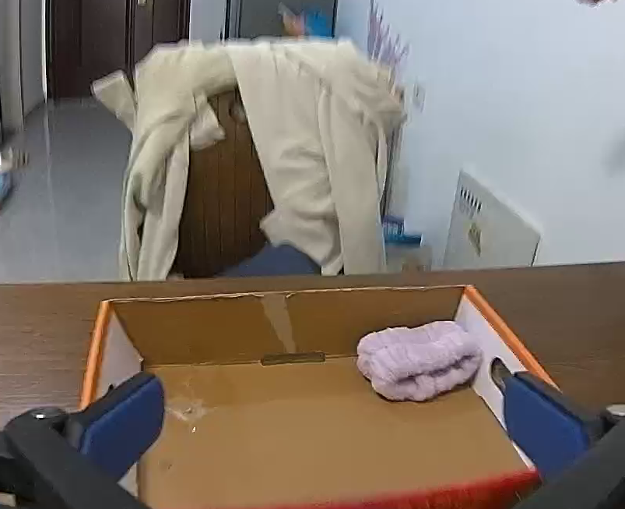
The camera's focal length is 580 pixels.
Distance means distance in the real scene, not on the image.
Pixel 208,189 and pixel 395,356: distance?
71.1 cm.
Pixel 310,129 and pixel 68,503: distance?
106.0 cm.
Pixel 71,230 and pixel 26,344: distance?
204.0 cm.
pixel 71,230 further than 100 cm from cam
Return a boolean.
True
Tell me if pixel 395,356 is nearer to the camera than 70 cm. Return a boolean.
True
